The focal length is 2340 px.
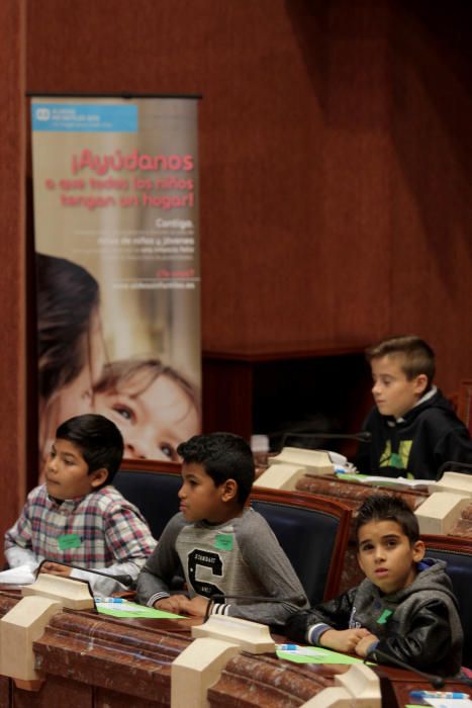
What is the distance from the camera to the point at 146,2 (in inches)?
518

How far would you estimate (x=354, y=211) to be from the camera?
14375 millimetres

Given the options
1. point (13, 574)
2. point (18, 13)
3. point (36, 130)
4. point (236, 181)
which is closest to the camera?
point (13, 574)

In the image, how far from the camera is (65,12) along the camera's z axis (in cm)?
1278

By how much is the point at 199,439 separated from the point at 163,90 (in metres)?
7.72

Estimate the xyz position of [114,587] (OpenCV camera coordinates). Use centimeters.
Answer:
(-32, 61, 610)

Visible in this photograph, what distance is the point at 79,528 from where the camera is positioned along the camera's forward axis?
6.24 meters

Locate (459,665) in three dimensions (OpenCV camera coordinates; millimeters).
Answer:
(435, 605, 4548)

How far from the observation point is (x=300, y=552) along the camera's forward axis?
5646mm

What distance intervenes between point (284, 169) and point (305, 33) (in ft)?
2.74

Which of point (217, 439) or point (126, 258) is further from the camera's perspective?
point (126, 258)

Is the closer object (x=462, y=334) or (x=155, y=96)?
(x=155, y=96)

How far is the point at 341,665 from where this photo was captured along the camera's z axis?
3677 mm

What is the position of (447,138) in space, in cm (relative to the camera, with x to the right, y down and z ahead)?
(131, -134, 1450)

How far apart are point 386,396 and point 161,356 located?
3299 millimetres

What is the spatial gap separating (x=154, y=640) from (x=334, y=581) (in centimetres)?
169

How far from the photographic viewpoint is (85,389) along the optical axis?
1145 cm

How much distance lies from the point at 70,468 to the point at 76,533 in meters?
0.19

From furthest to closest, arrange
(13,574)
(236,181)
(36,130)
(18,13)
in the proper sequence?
1. (236,181)
2. (36,130)
3. (18,13)
4. (13,574)

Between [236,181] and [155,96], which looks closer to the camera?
[155,96]

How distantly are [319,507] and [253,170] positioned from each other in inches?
329

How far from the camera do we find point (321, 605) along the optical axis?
502 centimetres

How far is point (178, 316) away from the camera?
38.1ft
